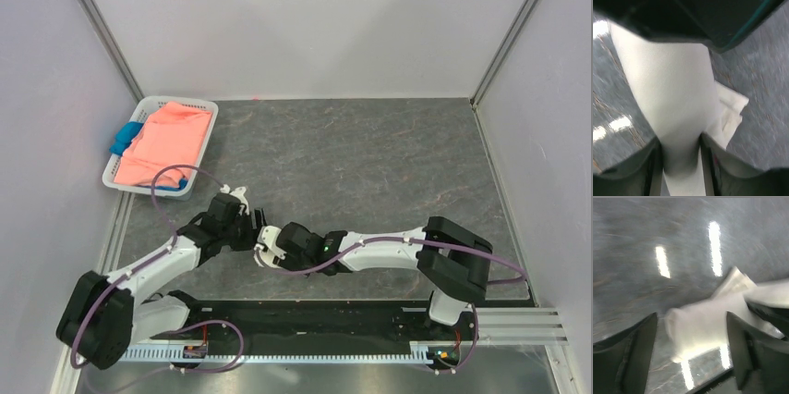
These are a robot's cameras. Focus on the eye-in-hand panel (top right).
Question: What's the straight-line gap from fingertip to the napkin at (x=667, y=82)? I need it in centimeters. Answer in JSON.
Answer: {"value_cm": 5.4}

